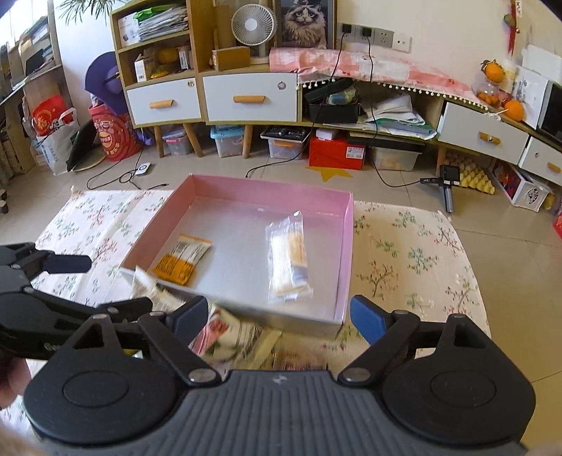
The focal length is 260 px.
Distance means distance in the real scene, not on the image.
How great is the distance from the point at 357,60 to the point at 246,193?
0.76 metres

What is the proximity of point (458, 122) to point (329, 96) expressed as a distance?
1.675 ft

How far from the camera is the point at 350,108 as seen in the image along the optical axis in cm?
84.3

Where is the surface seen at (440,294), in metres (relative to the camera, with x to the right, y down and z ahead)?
(0.206, 0.070, 0.281)

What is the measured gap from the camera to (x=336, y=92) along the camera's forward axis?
0.80 meters

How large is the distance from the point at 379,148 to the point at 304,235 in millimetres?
796

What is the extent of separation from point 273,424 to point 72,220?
21.55 inches

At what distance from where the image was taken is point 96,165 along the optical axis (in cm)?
121.3

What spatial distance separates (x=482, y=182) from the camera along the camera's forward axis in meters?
0.96

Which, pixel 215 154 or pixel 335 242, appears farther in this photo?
pixel 215 154

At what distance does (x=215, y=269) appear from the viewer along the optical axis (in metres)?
0.32

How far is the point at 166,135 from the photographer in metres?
1.10

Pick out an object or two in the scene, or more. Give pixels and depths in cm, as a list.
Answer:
- red floor box [337, 152]: 99.8 cm
- pink box [347, 245]: 30.0 cm

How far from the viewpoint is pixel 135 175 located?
1.08 m

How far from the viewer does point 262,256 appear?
330 millimetres

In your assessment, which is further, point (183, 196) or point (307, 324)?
point (183, 196)

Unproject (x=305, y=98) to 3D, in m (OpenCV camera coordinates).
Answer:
(0.098, -0.518, 0.866)

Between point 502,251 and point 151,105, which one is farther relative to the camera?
point 151,105
